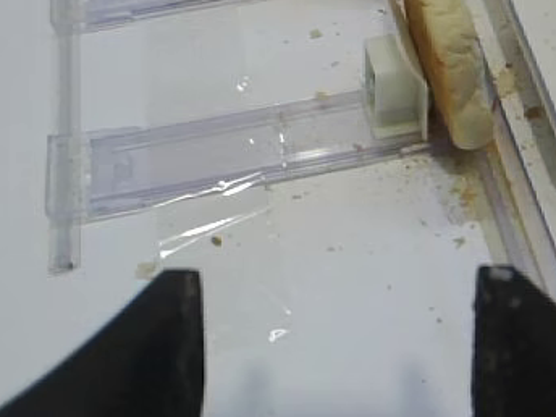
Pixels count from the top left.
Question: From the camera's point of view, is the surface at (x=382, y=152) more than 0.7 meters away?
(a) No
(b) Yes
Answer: (a)

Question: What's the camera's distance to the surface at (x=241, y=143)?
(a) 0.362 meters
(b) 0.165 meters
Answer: (a)

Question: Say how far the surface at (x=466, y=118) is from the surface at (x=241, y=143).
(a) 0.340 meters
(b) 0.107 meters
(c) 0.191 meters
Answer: (b)

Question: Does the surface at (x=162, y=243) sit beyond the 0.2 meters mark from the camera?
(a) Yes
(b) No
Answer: (a)

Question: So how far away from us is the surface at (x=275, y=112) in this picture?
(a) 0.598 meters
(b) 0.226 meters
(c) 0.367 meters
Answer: (c)

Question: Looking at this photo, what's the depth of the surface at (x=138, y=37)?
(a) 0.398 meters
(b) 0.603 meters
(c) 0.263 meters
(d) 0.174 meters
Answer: (a)

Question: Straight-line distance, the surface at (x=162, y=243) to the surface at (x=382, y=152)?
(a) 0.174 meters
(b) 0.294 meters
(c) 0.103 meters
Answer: (c)

